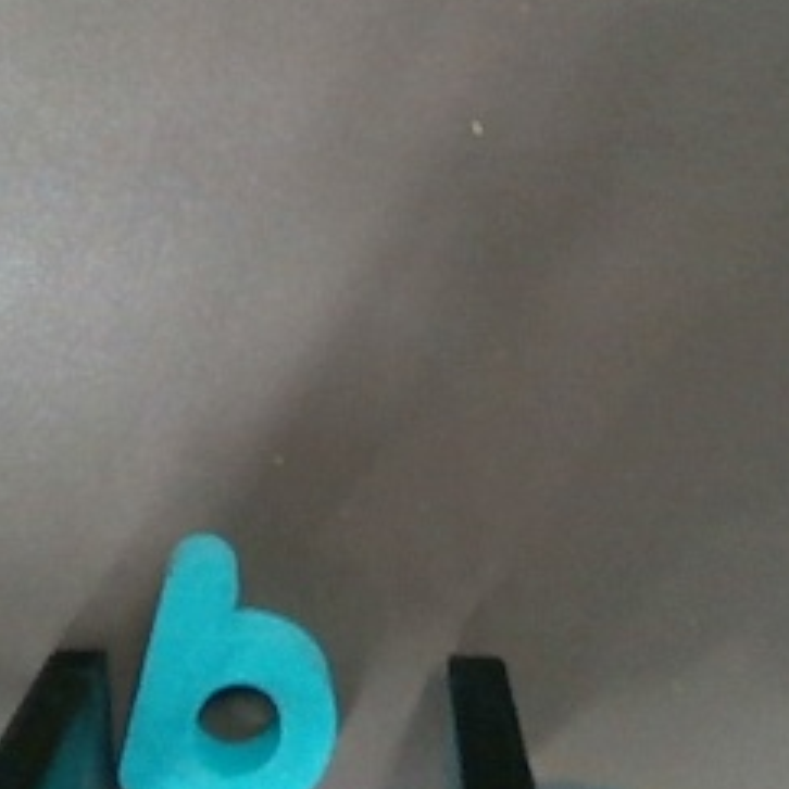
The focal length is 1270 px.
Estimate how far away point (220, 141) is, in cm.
14.9
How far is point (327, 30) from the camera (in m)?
0.148
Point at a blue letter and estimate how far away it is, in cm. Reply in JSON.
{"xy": [213, 647], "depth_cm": 14.7}
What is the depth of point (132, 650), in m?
0.157
